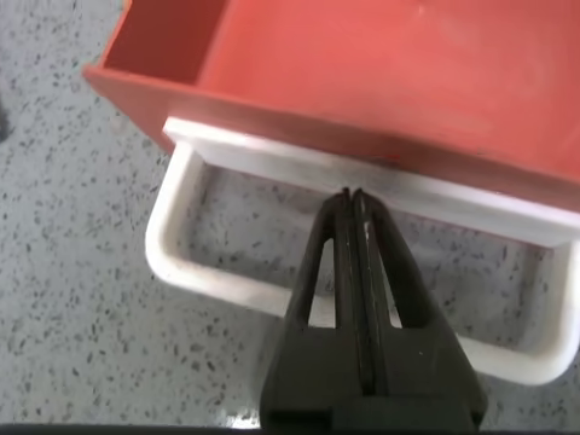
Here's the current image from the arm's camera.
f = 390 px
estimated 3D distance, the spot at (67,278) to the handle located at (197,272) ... 3.0 in
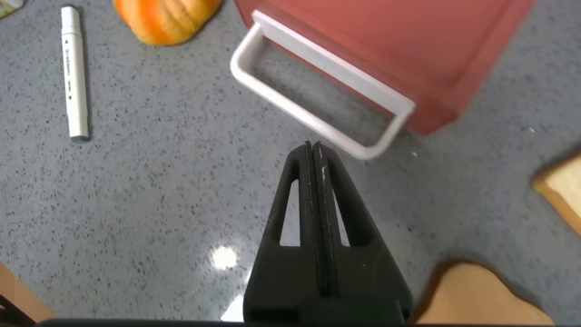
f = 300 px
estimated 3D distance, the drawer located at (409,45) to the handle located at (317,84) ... 3.8 in
